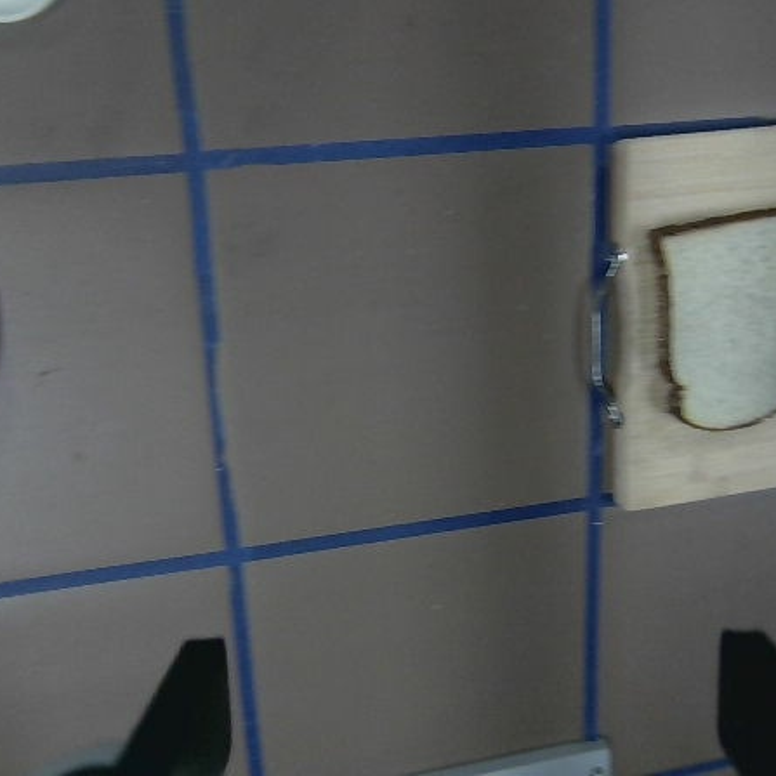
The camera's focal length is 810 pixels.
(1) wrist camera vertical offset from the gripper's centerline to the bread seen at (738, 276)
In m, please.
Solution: 0.071 m up
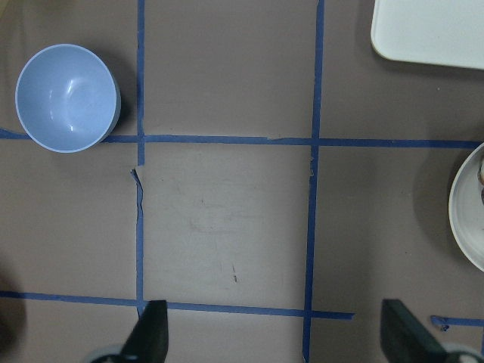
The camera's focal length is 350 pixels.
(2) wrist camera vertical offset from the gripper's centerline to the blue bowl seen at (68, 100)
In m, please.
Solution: 0.134 m up
